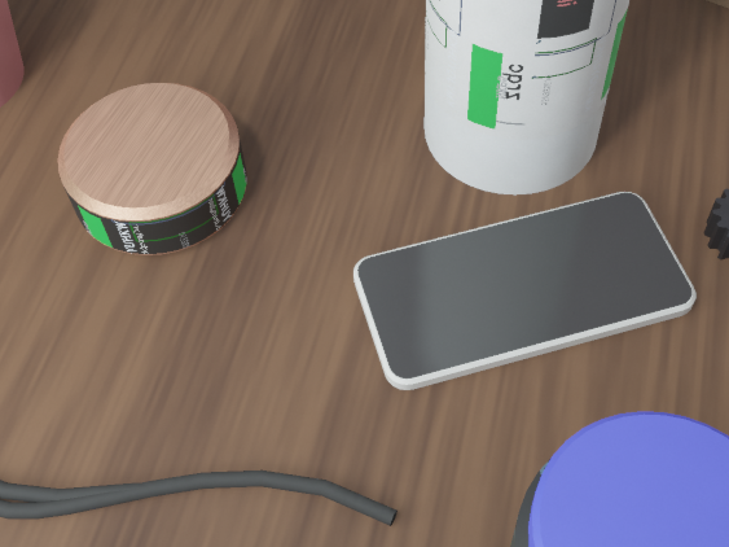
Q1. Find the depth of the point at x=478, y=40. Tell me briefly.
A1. It's about 41.0 cm away.

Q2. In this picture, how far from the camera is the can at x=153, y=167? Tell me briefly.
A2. Estimated at 45.5 cm.

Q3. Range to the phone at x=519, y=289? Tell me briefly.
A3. Roughly 44.2 cm.

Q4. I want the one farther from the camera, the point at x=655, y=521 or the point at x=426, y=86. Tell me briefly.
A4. That's the point at x=426, y=86.

